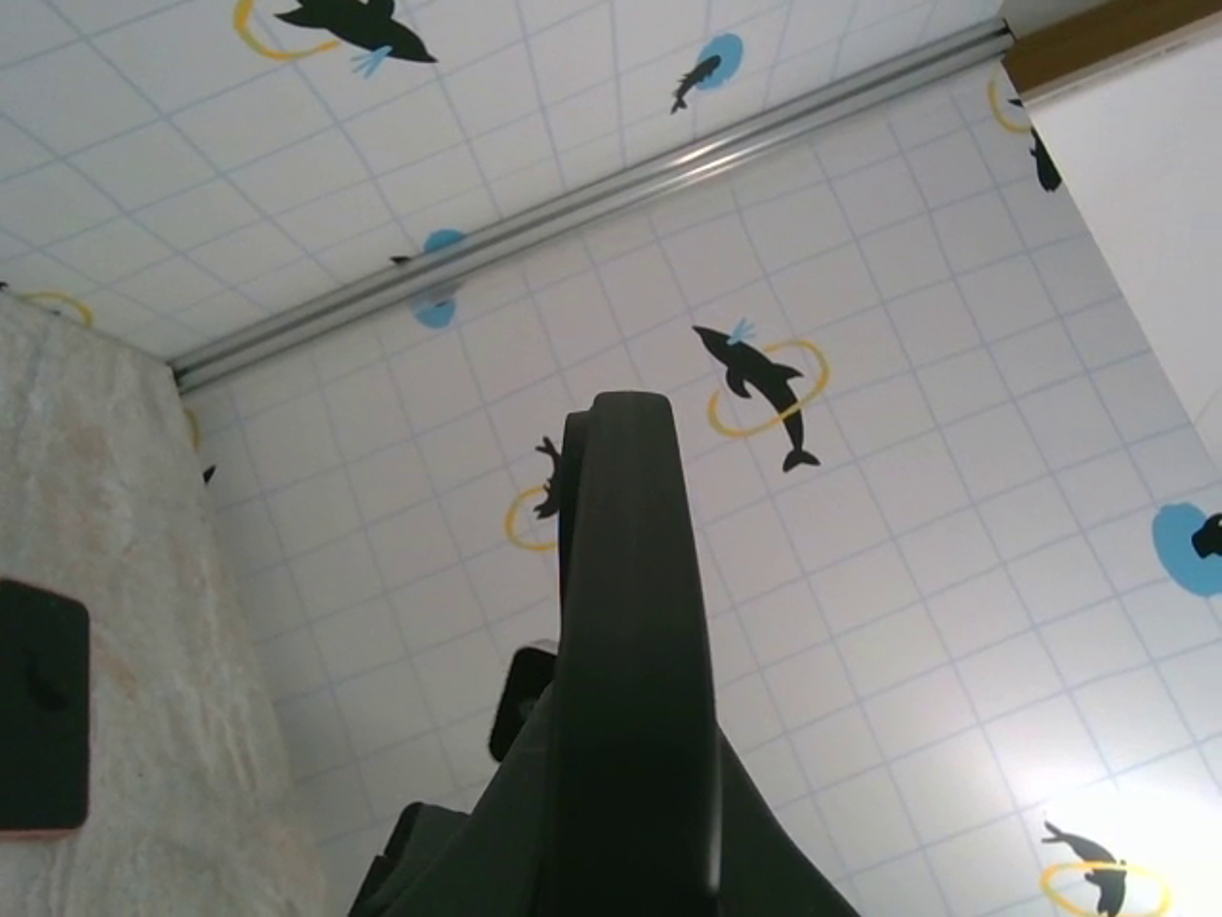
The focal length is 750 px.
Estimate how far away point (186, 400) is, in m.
0.806
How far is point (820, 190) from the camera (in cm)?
80.2
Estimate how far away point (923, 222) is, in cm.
79.1
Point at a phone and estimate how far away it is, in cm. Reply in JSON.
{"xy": [44, 625], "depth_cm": 46.3}
